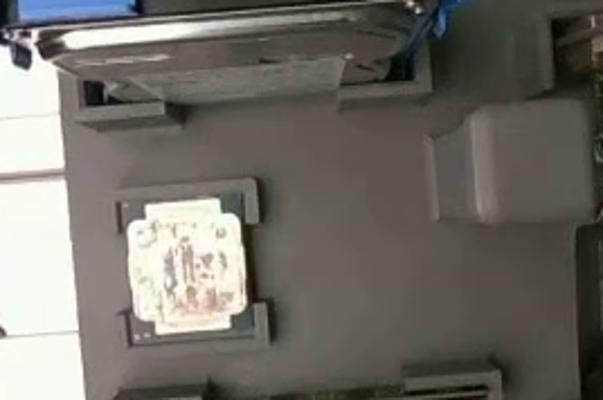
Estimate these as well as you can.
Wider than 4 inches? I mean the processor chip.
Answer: No
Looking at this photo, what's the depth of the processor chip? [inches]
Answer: 13.0 inches
